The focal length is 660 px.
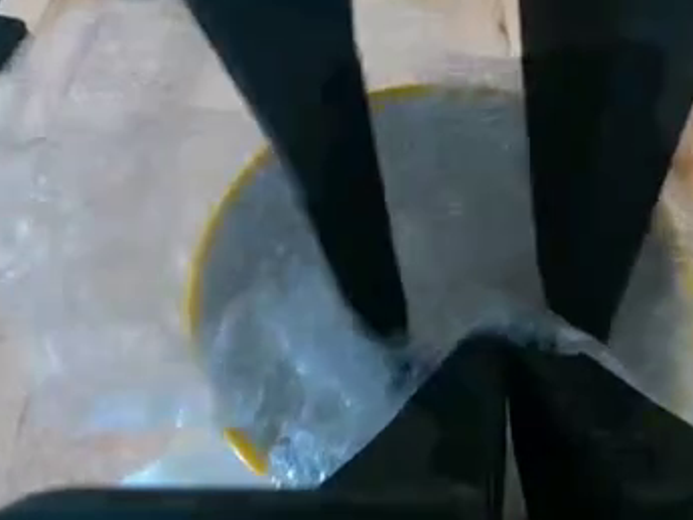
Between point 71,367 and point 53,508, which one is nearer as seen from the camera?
point 53,508

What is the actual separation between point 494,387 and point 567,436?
0.036 feet

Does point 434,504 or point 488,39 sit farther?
point 488,39

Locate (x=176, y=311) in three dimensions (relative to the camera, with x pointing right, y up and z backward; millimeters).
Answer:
(-52, -16, -216)

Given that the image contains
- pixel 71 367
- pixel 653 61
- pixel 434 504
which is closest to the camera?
pixel 434 504

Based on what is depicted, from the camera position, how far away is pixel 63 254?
230 mm

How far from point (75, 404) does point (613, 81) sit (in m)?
0.18

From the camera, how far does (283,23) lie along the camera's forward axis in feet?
0.28

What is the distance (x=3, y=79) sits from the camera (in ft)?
0.88

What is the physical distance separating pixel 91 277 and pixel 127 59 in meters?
0.09

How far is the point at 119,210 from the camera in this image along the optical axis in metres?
0.23

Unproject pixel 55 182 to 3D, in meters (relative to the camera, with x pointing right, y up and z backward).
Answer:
(-0.099, 0.027, -0.243)

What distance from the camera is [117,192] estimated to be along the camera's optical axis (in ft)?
0.78

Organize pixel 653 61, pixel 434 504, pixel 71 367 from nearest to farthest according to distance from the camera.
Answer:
pixel 434 504 → pixel 653 61 → pixel 71 367

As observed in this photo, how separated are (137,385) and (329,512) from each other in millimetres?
185

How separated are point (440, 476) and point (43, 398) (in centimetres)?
18.0

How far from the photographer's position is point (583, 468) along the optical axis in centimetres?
6.4

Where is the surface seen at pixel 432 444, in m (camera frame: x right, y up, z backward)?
(0.009, -0.018, -0.064)

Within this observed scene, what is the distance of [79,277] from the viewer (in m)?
0.23

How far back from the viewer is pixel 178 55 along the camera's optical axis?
26.3 cm

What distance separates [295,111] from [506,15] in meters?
0.20

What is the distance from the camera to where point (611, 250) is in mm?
102
